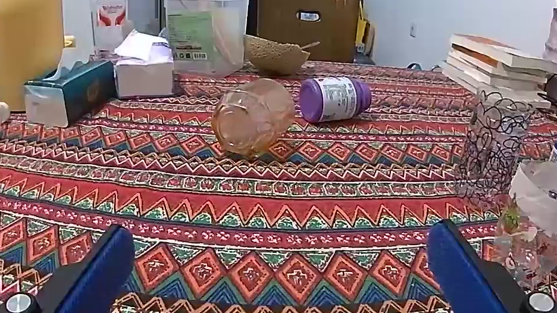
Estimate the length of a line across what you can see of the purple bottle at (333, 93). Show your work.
Real size ≈ 6.2 cm
Endpoints: (332, 77), (336, 121)
Apparent size = sqrt((336 - 332)^2 + (121 - 77)^2) = 44 px
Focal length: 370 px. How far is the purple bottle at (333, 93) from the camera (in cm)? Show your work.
Depth = focal length * real size / apparent size = 370 * 6.2 / 44 = 52.1 cm
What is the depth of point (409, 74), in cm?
85.4
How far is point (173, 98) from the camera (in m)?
0.596
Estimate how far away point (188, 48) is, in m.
0.703
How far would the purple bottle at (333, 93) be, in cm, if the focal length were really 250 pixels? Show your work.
Depth = focal length * real size / apparent size = 250 * 6.2 / 44 = 35.2 cm
